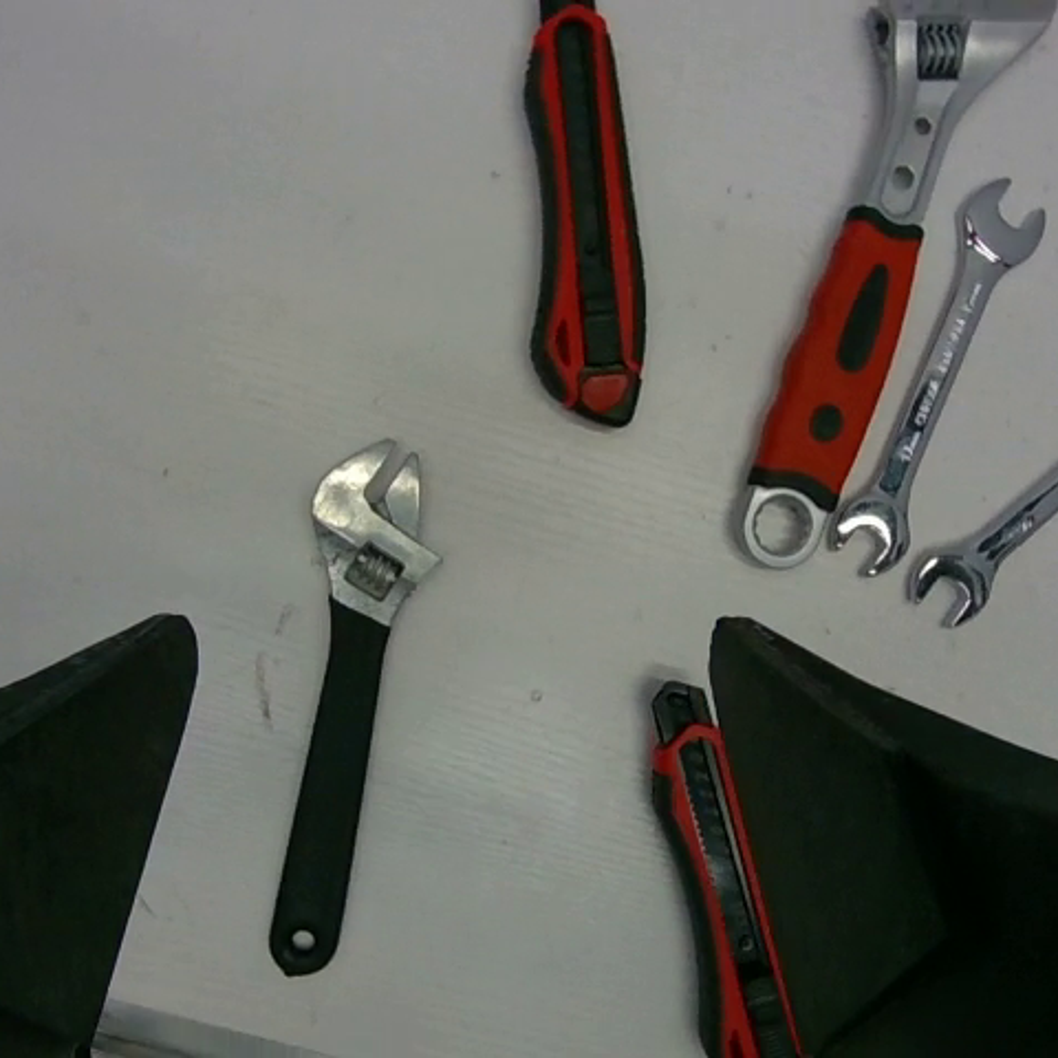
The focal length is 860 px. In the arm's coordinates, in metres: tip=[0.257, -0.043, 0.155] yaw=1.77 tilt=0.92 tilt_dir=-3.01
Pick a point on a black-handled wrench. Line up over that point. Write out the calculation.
Black-handled wrench: pixel (362, 505)
Spot straight below the gripper: (432, 600)
Error right in the image ≈ -0.024 m
Error up in the image ≈ 0.032 m
Image right, in the arm's axes = (cos(yaw), sin(yaw)) = (cos(1.77), sin(1.77)) = (-0.198, 0.980)
Image up, in the arm's axes = (-sin(yaw), cos(yaw)) = (-0.980, -0.198)
Move = error right * image right + error up * image up = -0.024 * (-0.198, 0.980) + 0.032 * (-0.980, -0.198) = (-0.027, -0.030) m
Target = tip + move = (0.257, -0.043) + (-0.027, -0.030) = (0.230, -0.073) m
Length of the move = sqrt((-0.027)^2 + (-0.030)^2) = 0.040 m
Lined up already (within 0.02 m)? 0.040 >= 0.02, so no
